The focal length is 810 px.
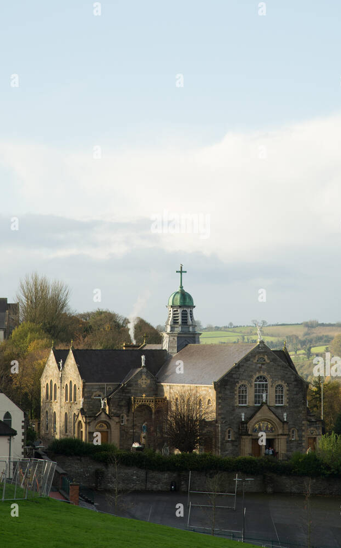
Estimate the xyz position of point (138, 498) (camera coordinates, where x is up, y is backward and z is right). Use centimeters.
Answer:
(-1686, -6165, -242)

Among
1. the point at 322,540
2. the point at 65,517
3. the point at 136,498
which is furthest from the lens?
the point at 136,498

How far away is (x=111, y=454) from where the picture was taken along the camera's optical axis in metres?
64.3

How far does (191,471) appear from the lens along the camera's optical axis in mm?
65475

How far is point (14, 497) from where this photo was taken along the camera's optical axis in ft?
118

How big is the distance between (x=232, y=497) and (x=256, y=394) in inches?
490

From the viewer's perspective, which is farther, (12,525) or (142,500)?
(142,500)

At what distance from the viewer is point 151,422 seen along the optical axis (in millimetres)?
79233

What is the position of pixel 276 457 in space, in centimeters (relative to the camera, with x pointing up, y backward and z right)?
(-1634, -7271, 949)

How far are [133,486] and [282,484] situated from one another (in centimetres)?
1233

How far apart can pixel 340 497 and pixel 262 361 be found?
14273 millimetres

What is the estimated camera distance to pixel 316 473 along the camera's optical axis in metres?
66.6

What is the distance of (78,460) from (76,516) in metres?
30.1

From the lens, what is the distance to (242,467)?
6667 centimetres

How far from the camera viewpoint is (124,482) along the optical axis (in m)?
64.6

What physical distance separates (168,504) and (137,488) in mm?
5982

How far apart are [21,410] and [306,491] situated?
23760 millimetres

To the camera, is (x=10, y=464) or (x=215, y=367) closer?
(x=10, y=464)

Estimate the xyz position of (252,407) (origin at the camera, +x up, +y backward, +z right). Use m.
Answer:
(-12.09, -73.61, 7.39)

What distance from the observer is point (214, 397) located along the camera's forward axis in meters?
72.7

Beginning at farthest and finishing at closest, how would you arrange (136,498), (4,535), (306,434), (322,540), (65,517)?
(306,434)
(136,498)
(322,540)
(65,517)
(4,535)

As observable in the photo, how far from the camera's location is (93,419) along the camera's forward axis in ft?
257

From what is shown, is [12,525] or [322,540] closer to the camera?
[12,525]
